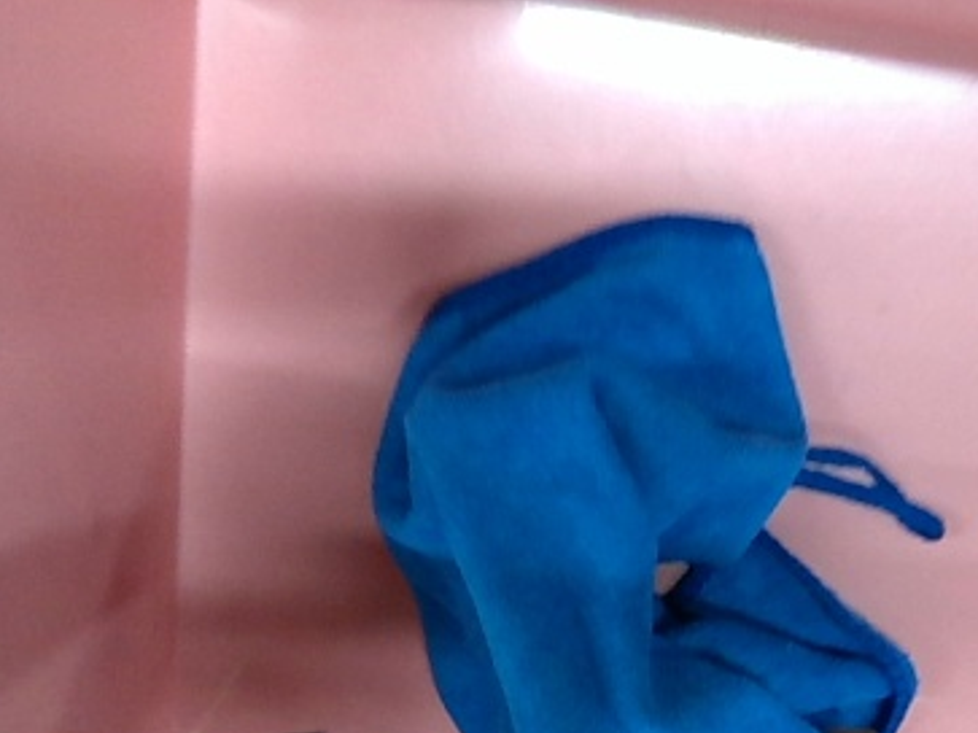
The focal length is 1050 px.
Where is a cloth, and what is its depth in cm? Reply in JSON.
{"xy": [599, 427], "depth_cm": 22.3}
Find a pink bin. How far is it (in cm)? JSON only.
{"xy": [235, 63], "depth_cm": 24.7}
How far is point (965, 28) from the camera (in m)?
0.227
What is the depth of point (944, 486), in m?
0.276
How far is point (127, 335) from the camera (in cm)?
23.7
